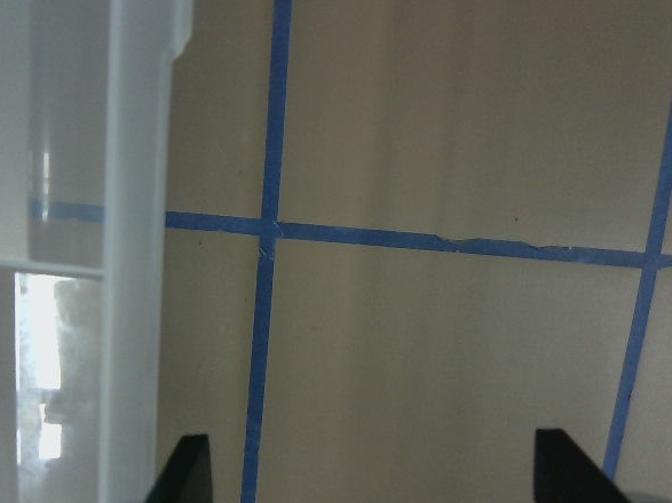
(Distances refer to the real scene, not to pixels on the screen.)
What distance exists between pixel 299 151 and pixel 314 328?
108mm

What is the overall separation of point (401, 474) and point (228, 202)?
210mm

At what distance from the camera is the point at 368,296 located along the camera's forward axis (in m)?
0.327

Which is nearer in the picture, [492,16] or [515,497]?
[492,16]

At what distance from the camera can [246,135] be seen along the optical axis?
0.307 meters

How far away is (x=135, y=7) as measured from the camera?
11.45 inches

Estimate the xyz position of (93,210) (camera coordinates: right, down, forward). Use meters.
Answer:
(-0.143, -0.024, 0.311)

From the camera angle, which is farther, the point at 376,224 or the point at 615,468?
the point at 615,468

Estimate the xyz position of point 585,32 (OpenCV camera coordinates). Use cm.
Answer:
(14.2, -12.5, 30.4)

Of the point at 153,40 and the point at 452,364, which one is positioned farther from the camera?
the point at 452,364

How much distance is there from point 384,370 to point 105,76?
0.787ft

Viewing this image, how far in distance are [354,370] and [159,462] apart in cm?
14.1

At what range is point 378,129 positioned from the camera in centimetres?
30.9

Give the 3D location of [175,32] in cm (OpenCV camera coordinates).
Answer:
(-8.9, -12.2, 29.4)

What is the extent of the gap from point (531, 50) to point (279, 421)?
27.0 centimetres

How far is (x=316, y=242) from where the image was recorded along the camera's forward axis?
320 millimetres

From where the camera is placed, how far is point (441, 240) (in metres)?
0.323

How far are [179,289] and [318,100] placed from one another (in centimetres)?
14.0

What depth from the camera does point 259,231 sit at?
317 mm

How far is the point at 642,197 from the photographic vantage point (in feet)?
1.061

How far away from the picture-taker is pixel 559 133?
0.314 meters
